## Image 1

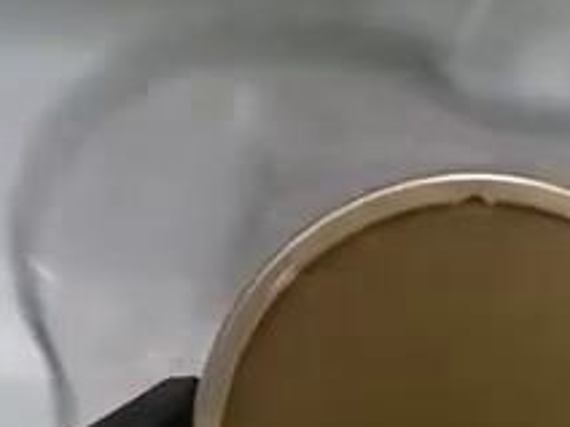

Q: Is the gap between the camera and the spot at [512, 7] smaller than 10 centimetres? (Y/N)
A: N.
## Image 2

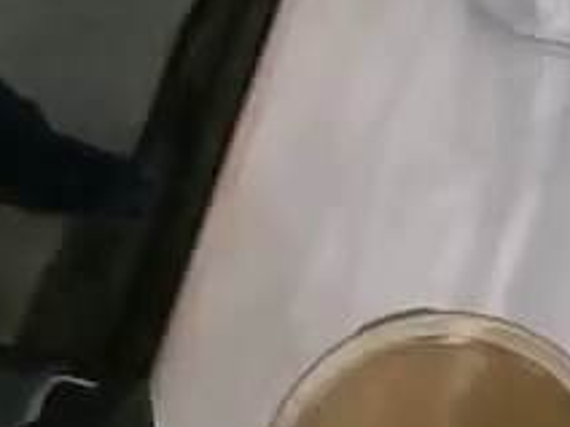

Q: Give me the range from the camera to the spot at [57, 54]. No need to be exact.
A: 84 centimetres.
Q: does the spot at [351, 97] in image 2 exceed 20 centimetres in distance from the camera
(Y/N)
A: Y.
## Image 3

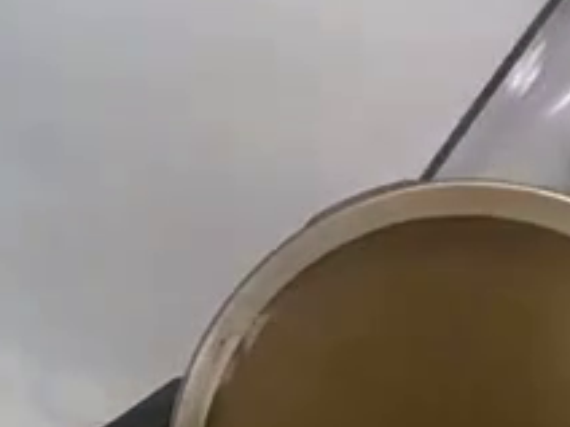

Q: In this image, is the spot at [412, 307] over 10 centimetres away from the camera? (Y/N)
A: N.
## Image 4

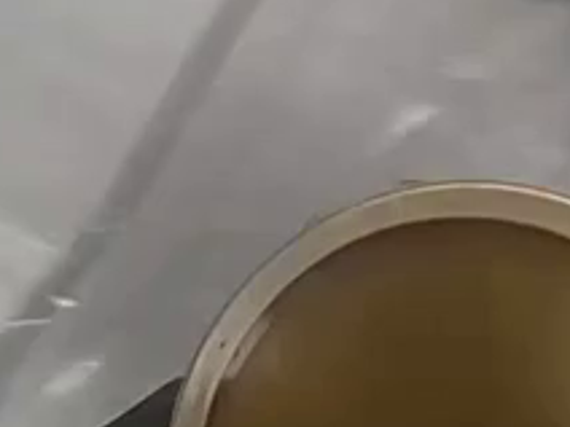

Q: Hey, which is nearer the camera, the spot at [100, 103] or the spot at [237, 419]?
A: The spot at [237, 419].
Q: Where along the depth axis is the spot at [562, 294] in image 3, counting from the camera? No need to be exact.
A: 8 centimetres.
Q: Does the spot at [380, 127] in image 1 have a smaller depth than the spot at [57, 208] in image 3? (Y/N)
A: Y.
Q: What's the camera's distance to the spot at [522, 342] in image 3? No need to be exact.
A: 8 centimetres.
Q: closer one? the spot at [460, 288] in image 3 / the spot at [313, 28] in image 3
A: The spot at [460, 288] in image 3.
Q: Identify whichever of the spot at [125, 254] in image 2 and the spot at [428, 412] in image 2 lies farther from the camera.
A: The spot at [125, 254] in image 2.
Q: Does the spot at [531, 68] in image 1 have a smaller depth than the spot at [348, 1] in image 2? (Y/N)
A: Y.
